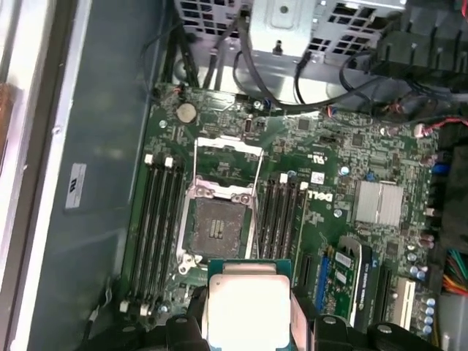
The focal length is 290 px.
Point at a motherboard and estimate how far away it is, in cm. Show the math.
Location: (241, 179)
Opposite edges: (133, 202), (430, 245)
Span in the image = √((430 − 133)² + (245 − 202)²) = 300 px
Physical span ≈ 30.7 cm
Depth = focal length × physical span ÷ span in the image = 290 × 30.7 ÷ 300 = 29.7 cm
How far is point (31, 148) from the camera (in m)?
0.152
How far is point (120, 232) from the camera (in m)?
0.288
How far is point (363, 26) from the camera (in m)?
0.259
